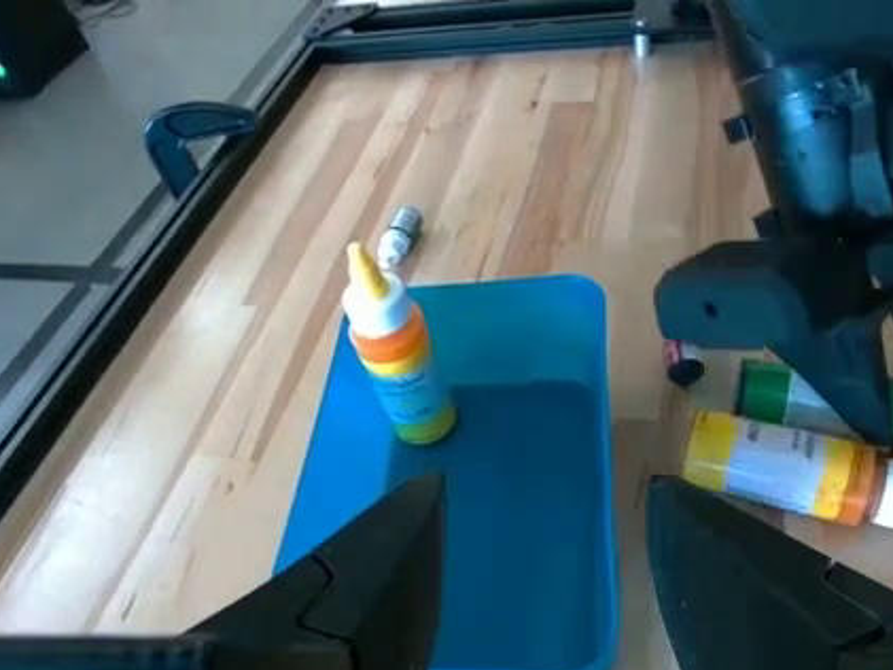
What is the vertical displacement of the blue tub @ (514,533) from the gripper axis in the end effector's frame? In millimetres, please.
down 116
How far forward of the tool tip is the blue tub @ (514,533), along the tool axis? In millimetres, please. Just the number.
179
